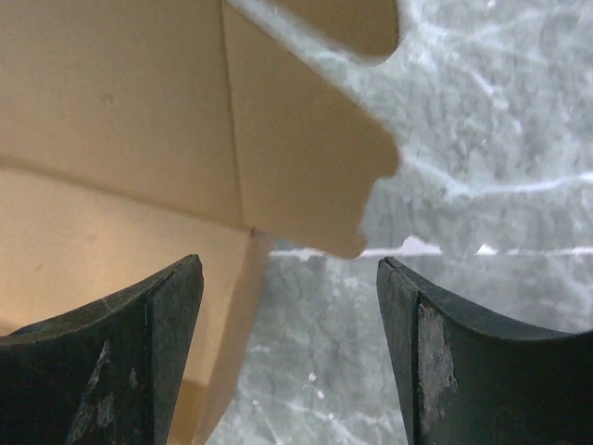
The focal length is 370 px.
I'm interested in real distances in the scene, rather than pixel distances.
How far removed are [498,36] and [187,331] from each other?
0.211 metres

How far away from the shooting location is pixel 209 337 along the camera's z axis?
0.202m

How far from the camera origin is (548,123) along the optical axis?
192 millimetres

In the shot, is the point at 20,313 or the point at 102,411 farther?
the point at 20,313

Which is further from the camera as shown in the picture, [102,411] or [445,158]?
[445,158]

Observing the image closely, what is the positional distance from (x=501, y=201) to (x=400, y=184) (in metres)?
0.054

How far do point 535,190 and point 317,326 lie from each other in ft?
0.453

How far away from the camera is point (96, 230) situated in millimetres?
205

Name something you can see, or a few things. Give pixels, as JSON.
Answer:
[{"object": "paper box", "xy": [111, 120]}]

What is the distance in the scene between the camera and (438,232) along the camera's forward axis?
196 millimetres

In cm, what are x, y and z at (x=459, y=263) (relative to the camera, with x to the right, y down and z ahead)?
(8.4, 2.4, 19.6)

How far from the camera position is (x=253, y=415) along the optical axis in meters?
0.204

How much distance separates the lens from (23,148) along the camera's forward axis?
208 mm

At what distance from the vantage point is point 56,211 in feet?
0.676

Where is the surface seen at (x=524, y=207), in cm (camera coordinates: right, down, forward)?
(11.8, -0.7, 19.3)

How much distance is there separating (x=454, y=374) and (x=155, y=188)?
179 millimetres

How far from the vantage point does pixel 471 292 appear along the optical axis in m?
0.195
